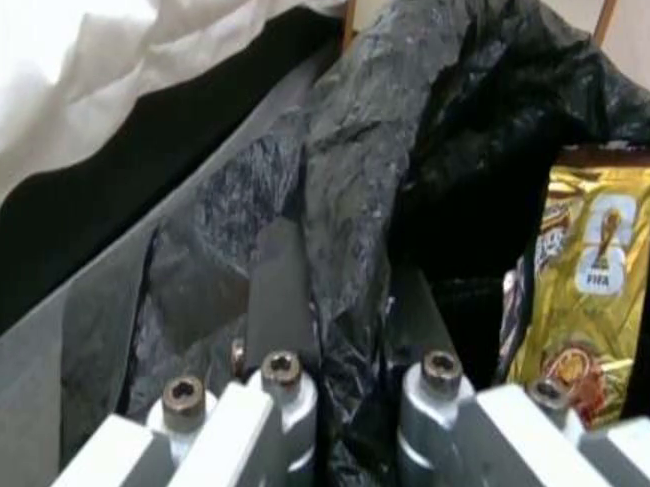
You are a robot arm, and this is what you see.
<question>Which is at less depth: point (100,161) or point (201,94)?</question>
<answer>point (100,161)</answer>
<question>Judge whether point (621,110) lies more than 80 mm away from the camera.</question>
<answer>yes</answer>
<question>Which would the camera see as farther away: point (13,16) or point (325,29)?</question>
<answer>point (325,29)</answer>
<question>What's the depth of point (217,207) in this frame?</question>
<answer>roughly 148 mm</answer>
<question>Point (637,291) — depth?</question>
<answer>roughly 196 mm</answer>
